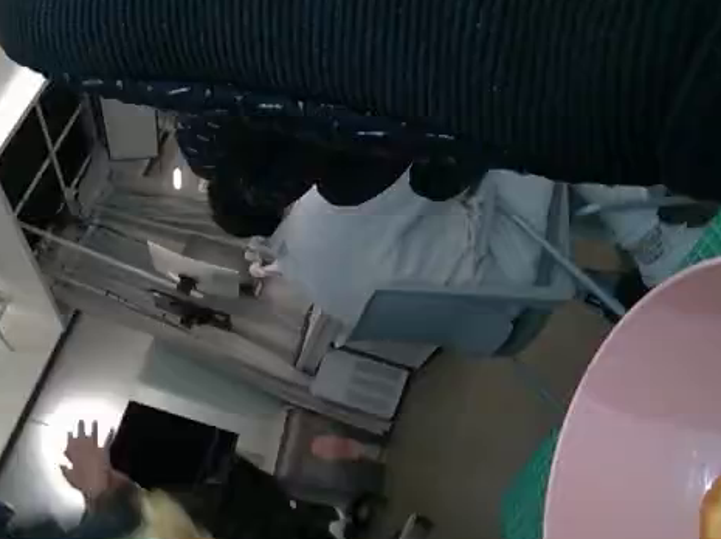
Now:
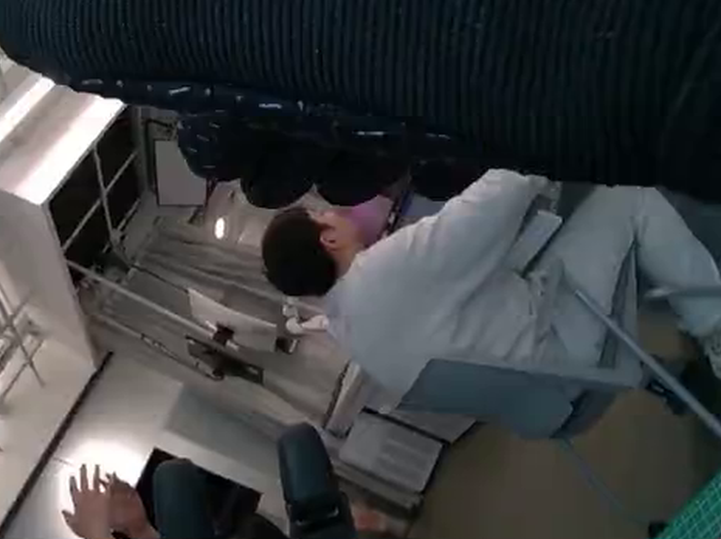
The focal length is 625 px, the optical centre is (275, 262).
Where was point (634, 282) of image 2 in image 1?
[567, 201]
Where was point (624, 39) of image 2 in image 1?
on the gripper
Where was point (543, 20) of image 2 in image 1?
on the gripper
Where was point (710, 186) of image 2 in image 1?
on the gripper
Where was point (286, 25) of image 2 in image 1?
on the gripper
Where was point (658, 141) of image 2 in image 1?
on the gripper
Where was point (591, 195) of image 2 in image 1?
hidden
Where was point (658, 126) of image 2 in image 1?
on the gripper
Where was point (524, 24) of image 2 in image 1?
on the gripper
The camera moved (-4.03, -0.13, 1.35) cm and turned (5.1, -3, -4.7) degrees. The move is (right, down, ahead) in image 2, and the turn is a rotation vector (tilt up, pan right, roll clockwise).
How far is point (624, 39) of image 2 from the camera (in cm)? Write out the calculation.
In image 1: it moves with the camera, so can't triangulate
Depth ≈ 5.6 cm
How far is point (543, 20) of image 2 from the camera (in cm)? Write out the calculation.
In image 1: it moves with the camera, so can't triangulate
Depth ≈ 5.9 cm
